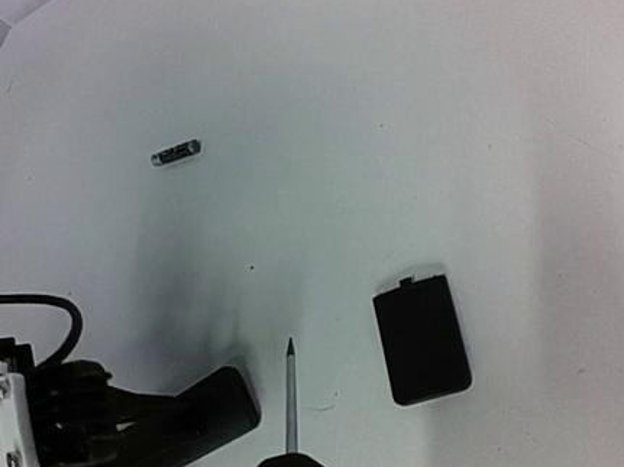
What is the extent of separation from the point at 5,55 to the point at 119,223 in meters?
0.599

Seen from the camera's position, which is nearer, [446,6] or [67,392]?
[67,392]

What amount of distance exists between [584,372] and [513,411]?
1.44 inches

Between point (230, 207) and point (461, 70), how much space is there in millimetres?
169

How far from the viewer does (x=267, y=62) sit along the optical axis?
0.359 meters

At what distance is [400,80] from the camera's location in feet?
0.970

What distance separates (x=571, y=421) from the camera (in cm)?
18.7

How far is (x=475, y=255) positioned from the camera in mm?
236

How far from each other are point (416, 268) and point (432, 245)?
14 millimetres

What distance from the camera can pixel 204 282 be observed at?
308 mm

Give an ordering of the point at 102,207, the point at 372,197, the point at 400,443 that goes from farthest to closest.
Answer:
the point at 102,207 → the point at 372,197 → the point at 400,443

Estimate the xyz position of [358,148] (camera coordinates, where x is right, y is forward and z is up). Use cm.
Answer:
(2.7, 29.2, 5.1)

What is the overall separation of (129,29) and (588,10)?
17.66 inches

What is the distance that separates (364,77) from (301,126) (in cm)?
5.2

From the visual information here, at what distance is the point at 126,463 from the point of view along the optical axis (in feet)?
0.696

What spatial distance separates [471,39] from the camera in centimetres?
28.2

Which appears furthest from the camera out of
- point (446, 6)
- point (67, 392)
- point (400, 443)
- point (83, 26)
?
point (83, 26)

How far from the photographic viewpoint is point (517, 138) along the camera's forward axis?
247 mm

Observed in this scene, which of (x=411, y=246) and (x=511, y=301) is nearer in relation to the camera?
(x=511, y=301)

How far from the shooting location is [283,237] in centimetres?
29.3

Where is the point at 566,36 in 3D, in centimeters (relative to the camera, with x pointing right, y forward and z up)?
(15.0, 25.3, 11.8)

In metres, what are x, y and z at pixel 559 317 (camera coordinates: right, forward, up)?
(0.113, 0.206, -0.036)

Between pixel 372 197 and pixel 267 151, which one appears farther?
pixel 267 151
